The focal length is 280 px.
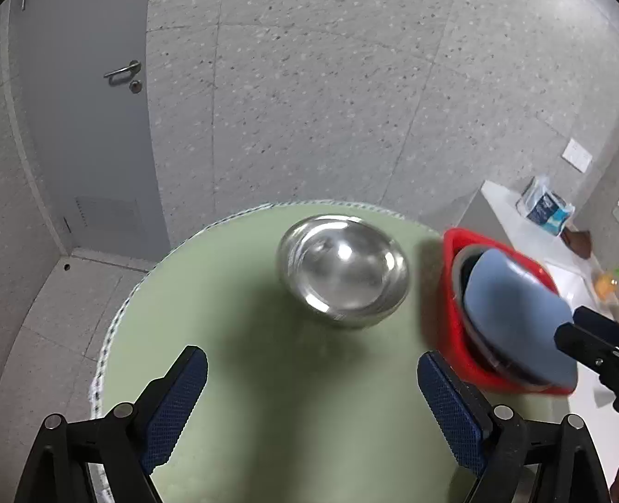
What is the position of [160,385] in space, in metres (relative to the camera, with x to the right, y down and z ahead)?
(-0.048, 0.043, 0.077)

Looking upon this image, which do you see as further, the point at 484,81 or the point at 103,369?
the point at 484,81

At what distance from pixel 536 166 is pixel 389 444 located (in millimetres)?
918

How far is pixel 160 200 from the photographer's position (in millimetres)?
1106

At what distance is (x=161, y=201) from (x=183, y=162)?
0.800 ft

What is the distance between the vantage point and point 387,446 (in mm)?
241

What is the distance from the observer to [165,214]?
112.1 centimetres

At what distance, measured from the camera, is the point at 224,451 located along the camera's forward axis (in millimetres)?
217

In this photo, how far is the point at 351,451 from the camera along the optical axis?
0.774 ft

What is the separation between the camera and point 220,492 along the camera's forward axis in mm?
186

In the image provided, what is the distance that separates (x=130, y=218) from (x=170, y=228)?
0.261m

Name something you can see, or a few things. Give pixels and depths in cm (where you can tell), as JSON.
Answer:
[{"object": "round desk", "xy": [228, 412], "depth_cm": 24.5}, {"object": "steel-rimmed dish", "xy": [461, 283]}, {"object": "loose shiny stainless-steel bowl", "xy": [343, 269]}]

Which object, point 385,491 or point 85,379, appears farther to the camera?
point 85,379

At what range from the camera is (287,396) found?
26.8 cm

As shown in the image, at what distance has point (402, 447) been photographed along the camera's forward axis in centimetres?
24.1

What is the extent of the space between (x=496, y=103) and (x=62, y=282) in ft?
7.112

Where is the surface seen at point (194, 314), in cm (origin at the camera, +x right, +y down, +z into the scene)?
(-13.4, 7.2, 31.1)

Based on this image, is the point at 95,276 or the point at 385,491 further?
the point at 95,276
